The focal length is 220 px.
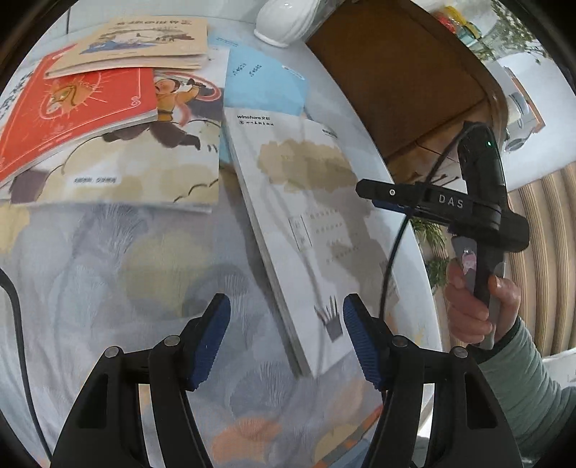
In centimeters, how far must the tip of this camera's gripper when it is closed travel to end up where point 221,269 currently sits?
4.7

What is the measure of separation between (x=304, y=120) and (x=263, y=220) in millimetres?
144

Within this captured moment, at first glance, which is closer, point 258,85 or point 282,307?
point 282,307

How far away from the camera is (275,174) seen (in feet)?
0.591

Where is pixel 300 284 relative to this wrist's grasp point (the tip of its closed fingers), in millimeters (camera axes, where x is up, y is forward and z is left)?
(1, 37, -11)

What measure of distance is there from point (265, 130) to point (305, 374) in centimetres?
21.6

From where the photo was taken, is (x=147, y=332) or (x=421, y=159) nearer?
(x=147, y=332)

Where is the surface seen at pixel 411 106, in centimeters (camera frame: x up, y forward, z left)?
(20.0, 24.6, -18.7)

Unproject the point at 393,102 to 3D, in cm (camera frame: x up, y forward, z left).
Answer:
(21.6, 26.6, -16.7)

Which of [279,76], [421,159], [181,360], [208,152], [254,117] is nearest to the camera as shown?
[181,360]

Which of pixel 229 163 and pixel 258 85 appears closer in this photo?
pixel 229 163

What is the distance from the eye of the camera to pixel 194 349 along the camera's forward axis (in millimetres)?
73

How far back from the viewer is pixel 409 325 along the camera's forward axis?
0.792 feet

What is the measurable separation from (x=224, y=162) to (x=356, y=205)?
0.147 metres

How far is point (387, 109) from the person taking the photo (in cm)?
27.9

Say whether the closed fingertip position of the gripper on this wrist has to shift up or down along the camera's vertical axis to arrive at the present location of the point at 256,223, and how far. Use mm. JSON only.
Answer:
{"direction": "up", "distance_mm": 48}

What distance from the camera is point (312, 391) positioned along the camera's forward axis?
15.3 cm

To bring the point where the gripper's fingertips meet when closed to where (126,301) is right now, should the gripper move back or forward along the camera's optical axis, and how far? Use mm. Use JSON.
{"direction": "back", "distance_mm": 26}

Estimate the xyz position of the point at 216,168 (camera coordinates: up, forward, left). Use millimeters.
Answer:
(53, 152, 51)

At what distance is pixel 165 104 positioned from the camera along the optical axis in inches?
5.25

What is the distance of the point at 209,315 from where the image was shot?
0.096 m

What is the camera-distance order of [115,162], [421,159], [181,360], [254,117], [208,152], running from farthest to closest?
[421,159] → [254,117] → [208,152] → [115,162] → [181,360]

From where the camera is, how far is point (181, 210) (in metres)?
0.136

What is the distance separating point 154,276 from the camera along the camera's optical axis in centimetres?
11.9

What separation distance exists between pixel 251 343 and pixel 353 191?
0.621ft

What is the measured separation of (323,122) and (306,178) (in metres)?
0.111

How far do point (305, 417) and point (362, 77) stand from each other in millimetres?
463
